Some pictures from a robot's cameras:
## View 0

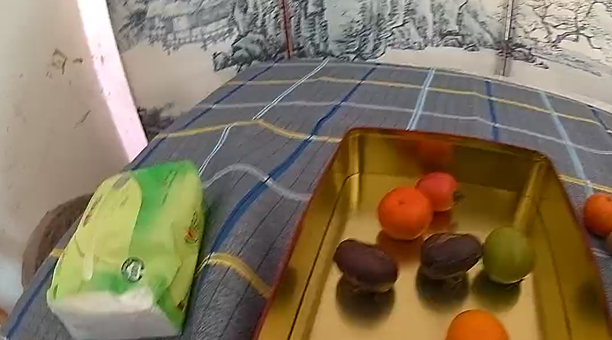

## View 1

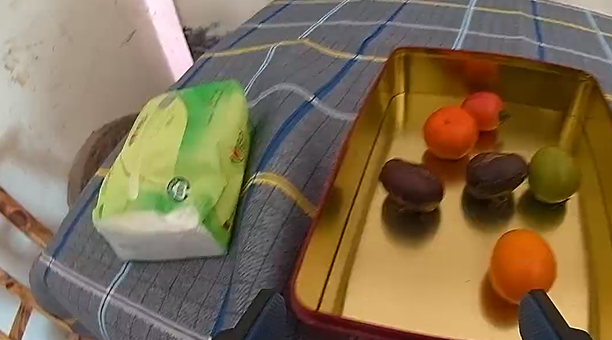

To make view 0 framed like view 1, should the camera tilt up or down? Down.
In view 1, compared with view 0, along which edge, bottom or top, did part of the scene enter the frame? Bottom.
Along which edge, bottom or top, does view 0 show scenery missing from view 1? Top.
